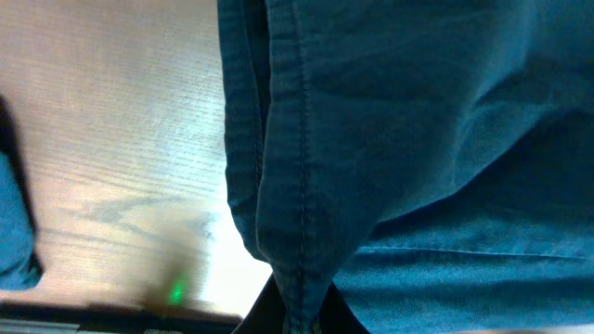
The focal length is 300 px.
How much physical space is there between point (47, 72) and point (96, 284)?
25.8 centimetres

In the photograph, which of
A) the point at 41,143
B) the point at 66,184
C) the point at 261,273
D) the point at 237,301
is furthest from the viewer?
the point at 237,301

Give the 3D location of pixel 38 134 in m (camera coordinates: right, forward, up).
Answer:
(-0.227, 0.260, 0.028)

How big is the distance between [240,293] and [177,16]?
1.030ft

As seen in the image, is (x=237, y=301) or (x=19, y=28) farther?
(x=237, y=301)

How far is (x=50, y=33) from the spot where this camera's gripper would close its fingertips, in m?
0.26

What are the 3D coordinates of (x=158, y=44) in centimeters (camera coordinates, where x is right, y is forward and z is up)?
(-10.6, 22.5, 9.3)

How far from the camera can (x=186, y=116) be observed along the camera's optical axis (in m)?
0.26

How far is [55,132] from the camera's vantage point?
0.26 meters

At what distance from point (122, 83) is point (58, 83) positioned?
0.05 m

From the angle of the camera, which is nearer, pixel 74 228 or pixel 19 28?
pixel 19 28

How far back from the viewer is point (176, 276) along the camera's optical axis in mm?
360

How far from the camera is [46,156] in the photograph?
27.1 centimetres

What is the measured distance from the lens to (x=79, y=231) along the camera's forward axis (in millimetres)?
319

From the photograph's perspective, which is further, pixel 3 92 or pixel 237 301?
pixel 237 301

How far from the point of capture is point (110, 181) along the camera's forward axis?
0.942 ft

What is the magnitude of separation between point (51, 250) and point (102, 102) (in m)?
0.20

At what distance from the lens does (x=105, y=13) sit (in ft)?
0.70

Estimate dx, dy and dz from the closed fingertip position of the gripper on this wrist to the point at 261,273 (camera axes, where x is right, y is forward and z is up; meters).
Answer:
(-0.045, 0.264, -0.093)

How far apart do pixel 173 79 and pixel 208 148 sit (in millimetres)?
65

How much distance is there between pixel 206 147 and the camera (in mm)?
271

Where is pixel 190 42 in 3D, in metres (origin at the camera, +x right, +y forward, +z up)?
(-0.081, 0.224, 0.094)

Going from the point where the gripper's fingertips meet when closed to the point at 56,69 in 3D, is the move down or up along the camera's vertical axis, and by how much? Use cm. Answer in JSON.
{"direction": "up", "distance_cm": 11.0}

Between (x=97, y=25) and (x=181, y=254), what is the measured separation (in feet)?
0.78

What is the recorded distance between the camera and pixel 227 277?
1.188 ft

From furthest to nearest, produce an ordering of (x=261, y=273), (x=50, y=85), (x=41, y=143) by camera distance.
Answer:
(x=261, y=273) > (x=41, y=143) > (x=50, y=85)

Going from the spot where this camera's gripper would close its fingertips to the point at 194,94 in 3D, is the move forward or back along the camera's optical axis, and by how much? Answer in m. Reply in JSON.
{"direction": "forward", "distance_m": 0.150}
